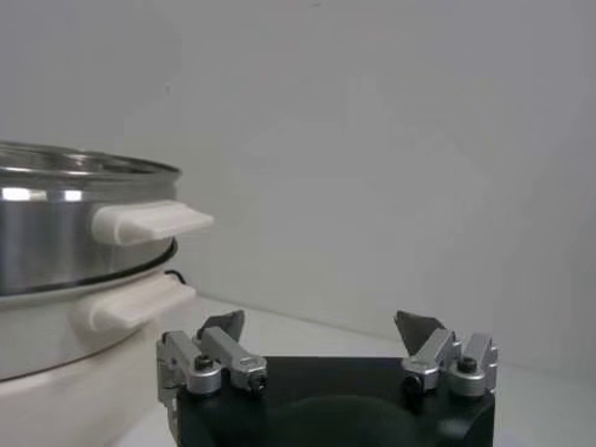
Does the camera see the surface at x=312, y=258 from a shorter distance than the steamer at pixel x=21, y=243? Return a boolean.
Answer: false
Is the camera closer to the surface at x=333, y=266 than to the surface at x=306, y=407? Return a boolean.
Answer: false
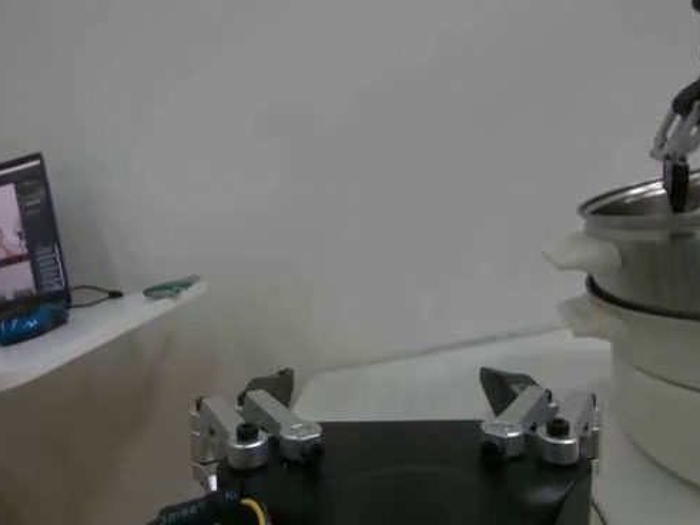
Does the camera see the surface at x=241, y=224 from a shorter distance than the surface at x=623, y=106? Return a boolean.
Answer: false
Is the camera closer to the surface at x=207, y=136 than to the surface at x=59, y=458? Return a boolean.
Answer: true
